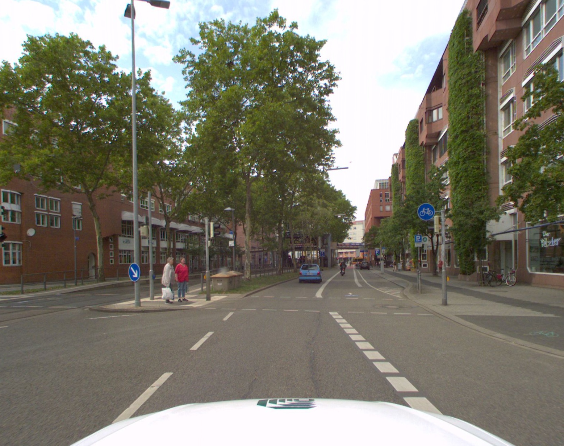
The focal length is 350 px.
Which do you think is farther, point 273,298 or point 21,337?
point 273,298

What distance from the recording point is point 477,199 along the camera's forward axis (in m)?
24.3

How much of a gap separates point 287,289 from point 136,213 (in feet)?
138

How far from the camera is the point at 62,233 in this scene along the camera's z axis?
40243mm

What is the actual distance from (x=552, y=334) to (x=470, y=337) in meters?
1.77

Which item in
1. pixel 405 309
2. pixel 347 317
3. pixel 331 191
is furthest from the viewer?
pixel 331 191

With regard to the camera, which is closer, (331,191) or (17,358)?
(17,358)

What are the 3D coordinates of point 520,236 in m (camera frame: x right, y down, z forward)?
(14.49, 0.85, 21.49)

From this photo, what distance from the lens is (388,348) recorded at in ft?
19.9

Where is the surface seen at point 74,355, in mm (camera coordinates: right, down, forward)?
(-3501, 2211, 5698)

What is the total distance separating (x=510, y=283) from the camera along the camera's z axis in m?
19.5

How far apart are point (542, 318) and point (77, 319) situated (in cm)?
1256

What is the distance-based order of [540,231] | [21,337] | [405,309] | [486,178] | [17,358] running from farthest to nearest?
[486,178] > [540,231] > [405,309] > [21,337] > [17,358]

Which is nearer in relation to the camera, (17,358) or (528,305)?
(17,358)

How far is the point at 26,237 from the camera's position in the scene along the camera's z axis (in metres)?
35.8

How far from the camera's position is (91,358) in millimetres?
5473

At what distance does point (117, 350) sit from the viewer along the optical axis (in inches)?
234

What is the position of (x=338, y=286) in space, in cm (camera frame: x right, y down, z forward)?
(343, 390, 2126)

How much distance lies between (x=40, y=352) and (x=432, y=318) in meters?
9.05

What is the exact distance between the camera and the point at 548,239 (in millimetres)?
22923

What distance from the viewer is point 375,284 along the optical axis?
23.6m

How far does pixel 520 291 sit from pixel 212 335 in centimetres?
1587

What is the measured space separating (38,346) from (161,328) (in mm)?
2450
